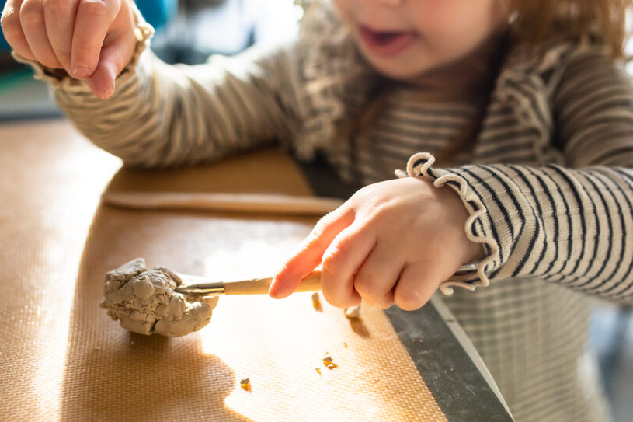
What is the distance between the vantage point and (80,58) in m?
0.39

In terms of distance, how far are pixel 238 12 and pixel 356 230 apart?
3.35 ft

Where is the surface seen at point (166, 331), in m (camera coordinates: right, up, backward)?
(-0.09, -0.08, -0.36)

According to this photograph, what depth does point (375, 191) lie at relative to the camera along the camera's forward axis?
36 cm

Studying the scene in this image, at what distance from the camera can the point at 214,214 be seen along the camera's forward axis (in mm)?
529

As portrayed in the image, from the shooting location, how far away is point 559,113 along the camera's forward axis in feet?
1.93

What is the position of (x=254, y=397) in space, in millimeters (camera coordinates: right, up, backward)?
(-36, -108, -328)

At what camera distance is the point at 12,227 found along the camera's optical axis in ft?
1.62

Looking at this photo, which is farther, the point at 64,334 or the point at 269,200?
the point at 269,200

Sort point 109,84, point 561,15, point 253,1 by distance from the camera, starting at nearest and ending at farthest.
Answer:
point 109,84 < point 561,15 < point 253,1

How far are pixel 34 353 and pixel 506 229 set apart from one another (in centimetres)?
30

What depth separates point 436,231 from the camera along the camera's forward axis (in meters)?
0.34

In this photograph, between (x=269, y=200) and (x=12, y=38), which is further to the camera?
(x=269, y=200)

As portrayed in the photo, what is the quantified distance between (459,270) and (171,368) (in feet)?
0.62

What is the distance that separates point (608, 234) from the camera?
1.33 feet

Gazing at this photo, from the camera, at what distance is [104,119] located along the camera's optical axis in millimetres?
528

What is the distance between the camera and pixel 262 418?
1.03 ft

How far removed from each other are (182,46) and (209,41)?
0.07m

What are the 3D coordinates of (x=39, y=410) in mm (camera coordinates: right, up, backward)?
(-152, -110, -311)

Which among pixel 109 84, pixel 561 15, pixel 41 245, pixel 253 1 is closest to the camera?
pixel 109 84

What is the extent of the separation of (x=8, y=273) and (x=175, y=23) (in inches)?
33.2

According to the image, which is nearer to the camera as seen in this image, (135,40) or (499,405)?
(499,405)

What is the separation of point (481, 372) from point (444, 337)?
0.12 feet
